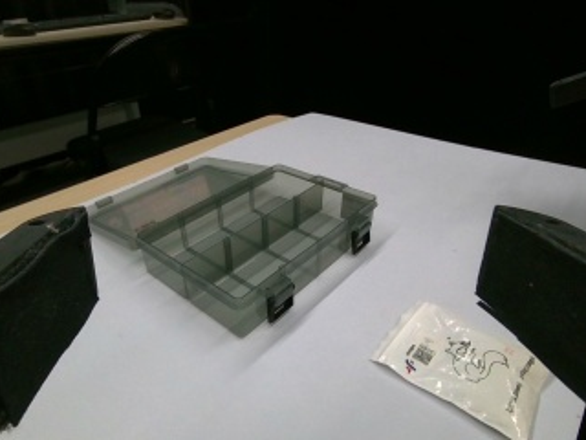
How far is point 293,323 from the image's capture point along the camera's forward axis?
30.9 centimetres

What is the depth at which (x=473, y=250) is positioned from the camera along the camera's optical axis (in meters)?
0.397

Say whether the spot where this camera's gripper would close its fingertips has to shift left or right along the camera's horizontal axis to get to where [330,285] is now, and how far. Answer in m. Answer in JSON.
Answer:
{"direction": "right", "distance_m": 0.031}

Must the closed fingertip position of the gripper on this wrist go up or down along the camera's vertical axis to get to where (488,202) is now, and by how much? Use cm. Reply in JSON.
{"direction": "up", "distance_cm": 2.8}

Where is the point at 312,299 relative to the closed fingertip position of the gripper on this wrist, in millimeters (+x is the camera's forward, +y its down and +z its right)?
(219, 59, 15)

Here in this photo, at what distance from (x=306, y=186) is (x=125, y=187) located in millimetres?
240

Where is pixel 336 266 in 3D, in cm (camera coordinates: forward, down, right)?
(37.1, 4.3, 3.9)

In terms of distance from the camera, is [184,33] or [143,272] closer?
[143,272]

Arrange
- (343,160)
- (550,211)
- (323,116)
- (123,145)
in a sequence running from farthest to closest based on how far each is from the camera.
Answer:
1. (123,145)
2. (323,116)
3. (343,160)
4. (550,211)

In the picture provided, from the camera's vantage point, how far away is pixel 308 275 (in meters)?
0.345

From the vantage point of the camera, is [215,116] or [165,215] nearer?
[165,215]

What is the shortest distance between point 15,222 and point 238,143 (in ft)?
1.083

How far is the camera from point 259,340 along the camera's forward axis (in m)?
0.294

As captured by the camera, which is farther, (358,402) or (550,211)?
(550,211)

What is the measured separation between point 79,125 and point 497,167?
57.56 inches

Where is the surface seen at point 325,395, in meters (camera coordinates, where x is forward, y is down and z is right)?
(0.257, 0.113, 0.020)

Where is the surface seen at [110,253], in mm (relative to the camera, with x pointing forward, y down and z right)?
(380, 33, -180)

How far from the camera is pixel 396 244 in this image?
403 mm

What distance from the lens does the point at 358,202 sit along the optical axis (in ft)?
1.356

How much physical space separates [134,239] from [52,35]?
1.061m

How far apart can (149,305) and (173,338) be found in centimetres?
4.5

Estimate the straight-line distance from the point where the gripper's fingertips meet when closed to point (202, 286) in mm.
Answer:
193

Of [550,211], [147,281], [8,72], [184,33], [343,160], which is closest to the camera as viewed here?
[147,281]

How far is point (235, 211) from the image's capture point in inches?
16.97

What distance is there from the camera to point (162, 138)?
122.3cm

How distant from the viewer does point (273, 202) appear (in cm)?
46.9

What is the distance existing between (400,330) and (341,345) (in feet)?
0.154
